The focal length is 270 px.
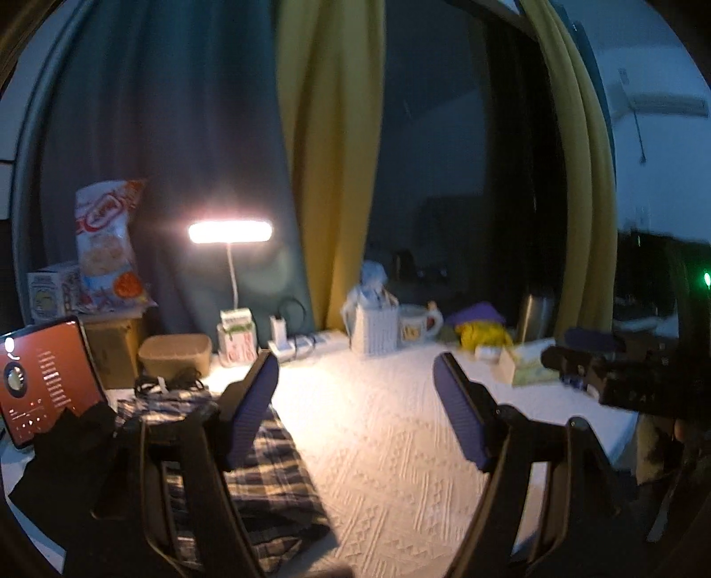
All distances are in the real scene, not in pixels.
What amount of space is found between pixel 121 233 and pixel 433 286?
108.4 centimetres

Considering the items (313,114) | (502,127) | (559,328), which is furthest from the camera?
(502,127)

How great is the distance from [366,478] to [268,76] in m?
0.682

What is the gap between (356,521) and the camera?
0.219 m

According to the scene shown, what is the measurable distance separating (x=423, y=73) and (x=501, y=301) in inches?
42.74

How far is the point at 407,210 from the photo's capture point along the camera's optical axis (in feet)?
3.293

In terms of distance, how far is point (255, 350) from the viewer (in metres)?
0.556

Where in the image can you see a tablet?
(42, 379)

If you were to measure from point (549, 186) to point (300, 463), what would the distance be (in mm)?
1171

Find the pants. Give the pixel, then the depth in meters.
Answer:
(271,480), 0.244 meters

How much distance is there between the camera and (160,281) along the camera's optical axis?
0.523m

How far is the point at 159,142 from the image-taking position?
0.409 metres

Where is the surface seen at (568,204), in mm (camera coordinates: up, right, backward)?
(304, 792, -735)

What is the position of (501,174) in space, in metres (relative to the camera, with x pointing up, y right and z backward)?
(0.524, 0.695, -1.055)

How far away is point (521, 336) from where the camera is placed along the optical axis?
555 millimetres

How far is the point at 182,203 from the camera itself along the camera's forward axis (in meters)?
0.464

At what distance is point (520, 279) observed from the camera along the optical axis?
3.354ft

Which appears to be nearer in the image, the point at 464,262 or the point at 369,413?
the point at 369,413

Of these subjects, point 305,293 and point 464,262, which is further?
point 464,262
